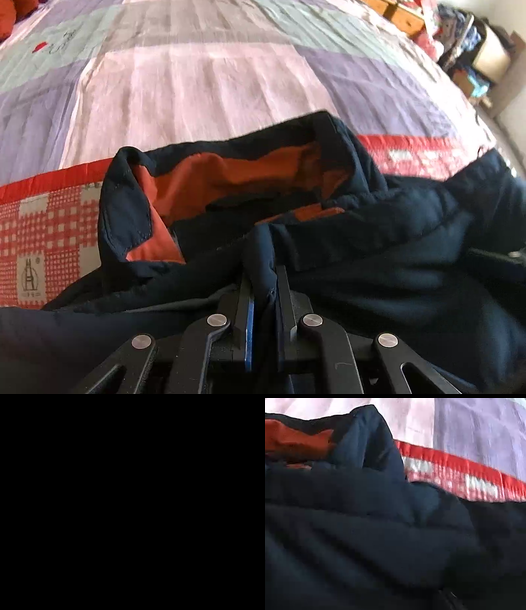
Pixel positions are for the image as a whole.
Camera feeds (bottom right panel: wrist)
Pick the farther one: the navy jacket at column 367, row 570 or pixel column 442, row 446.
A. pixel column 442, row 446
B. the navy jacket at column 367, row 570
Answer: A.
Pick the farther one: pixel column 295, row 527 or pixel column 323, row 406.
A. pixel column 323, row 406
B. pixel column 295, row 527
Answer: A.
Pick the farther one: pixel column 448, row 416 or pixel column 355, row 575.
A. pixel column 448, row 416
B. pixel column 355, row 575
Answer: A.
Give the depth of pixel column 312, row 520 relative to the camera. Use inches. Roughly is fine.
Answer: 4 inches.
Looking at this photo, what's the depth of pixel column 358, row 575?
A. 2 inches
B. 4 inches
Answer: B.
